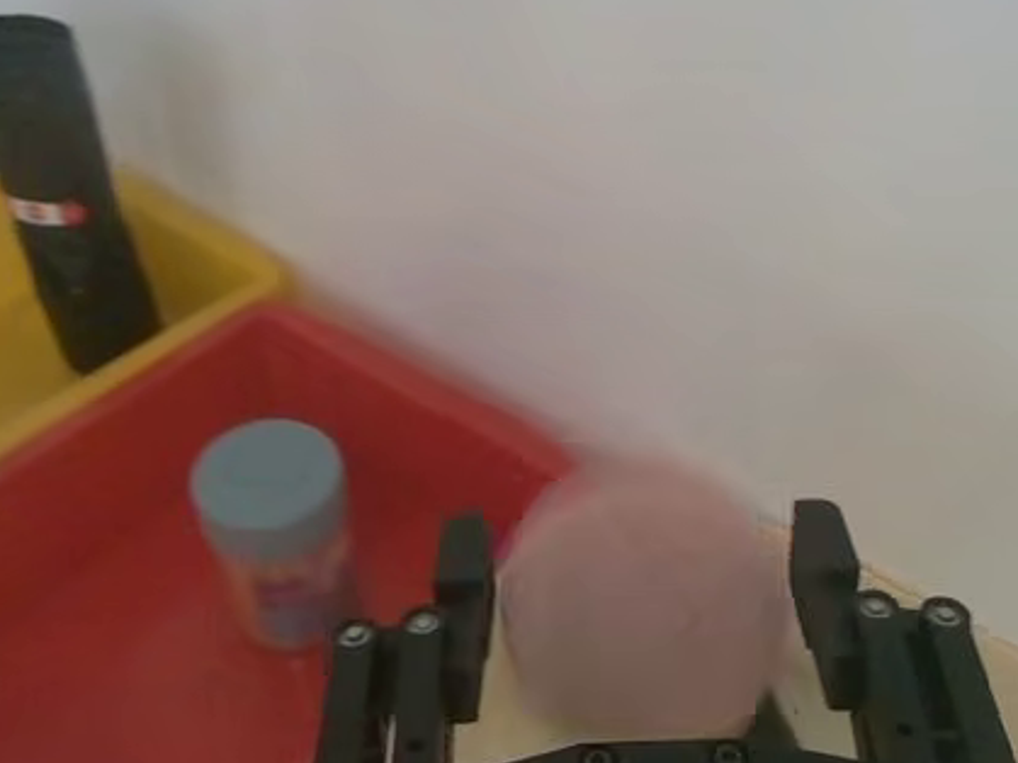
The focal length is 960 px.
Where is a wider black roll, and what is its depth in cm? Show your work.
Position in the image: (20, 66)
Endpoints: (9, 203), (107, 167)
Size in pixels = √((107 - 9)² + (203 - 167)²) = 104 px
Physical size ≈ 4.1 cm
Distance from the camera = focal length · physical size / size in pixels = 960 · 4.1 / 104 = 37.8 cm
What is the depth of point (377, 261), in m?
0.403
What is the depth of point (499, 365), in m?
0.390
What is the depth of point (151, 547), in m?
0.389
